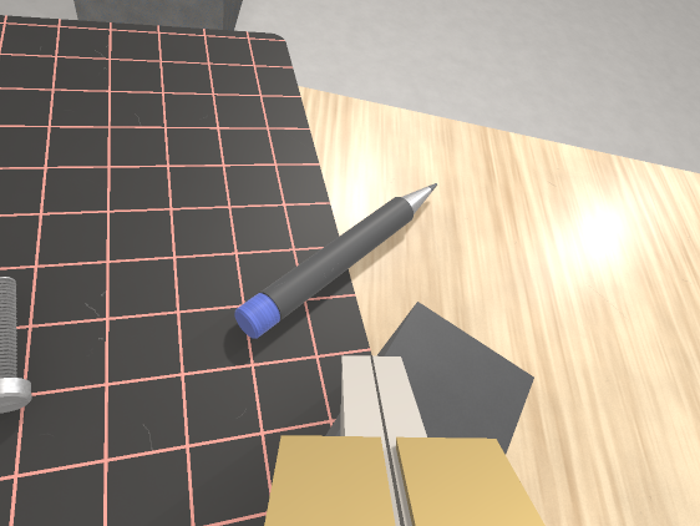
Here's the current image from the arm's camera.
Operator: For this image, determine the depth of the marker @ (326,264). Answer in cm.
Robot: 24.0
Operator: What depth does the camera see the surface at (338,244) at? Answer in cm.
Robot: 24.9
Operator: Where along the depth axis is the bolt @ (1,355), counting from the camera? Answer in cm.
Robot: 18.4
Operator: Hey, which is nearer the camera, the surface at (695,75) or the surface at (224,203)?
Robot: surface at (224,203)
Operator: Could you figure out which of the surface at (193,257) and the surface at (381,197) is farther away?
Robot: surface at (381,197)
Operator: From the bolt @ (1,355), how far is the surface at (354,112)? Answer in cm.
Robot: 24.4
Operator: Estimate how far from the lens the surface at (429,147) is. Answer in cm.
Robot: 33.2
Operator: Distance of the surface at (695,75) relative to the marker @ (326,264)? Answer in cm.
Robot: 277.5
